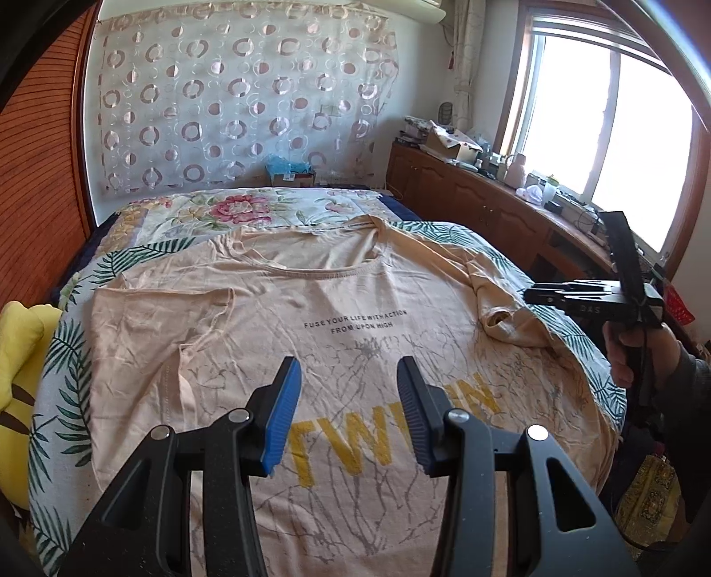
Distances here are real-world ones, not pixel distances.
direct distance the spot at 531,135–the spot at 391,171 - 4.0 ft
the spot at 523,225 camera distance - 3.9 ft
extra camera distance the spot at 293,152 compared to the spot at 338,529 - 5.5 ft
